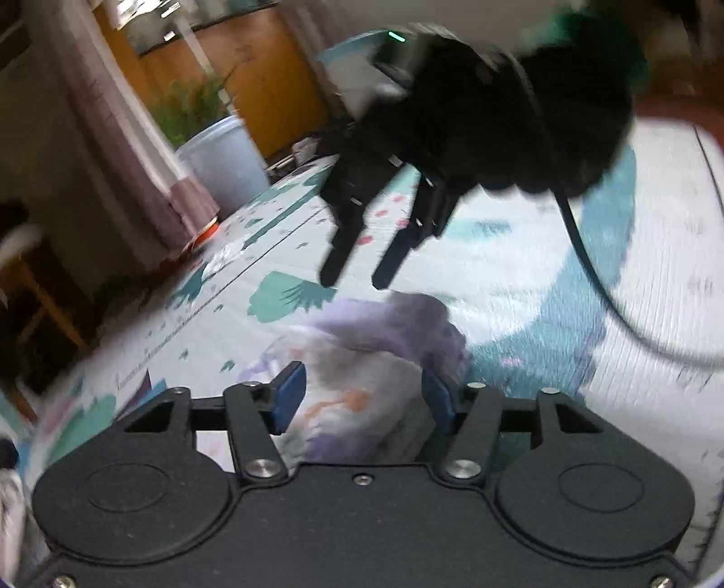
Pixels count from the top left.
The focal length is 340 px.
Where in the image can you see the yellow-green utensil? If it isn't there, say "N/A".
N/A
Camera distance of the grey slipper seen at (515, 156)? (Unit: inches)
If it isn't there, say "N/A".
N/A
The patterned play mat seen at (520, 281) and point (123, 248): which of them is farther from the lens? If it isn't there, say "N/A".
Point (123, 248).
